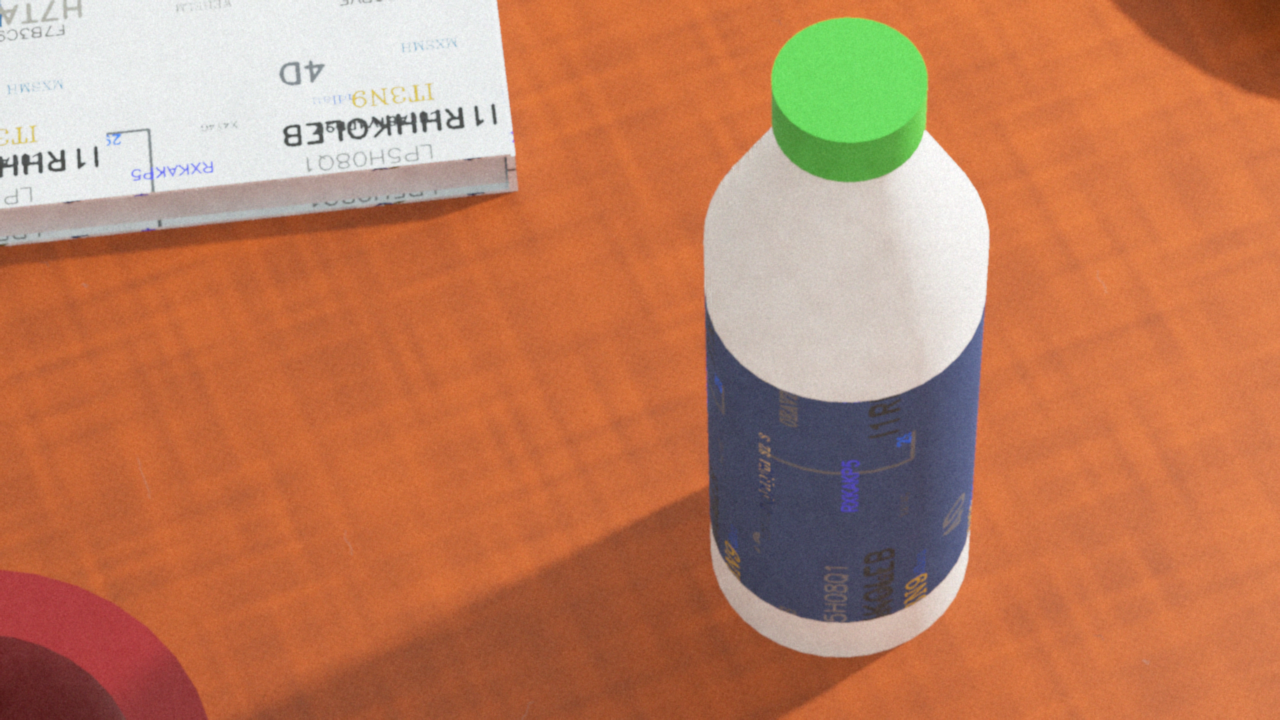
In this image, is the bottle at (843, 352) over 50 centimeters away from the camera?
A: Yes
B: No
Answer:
A: Yes
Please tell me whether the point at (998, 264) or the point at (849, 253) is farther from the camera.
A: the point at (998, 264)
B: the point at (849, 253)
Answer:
A: the point at (998, 264)
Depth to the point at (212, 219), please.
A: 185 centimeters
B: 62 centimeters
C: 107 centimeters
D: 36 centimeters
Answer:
C: 107 centimeters
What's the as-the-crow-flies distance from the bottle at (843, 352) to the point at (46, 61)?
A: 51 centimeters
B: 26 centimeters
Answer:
B: 26 centimeters
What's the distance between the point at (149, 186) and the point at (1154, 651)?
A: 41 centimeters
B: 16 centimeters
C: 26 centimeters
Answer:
C: 26 centimeters
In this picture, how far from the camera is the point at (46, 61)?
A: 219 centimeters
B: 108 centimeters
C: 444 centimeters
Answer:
B: 108 centimeters
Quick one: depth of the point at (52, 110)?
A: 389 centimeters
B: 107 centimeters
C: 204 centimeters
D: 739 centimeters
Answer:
B: 107 centimeters
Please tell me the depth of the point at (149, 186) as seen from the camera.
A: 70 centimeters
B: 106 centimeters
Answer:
B: 106 centimeters
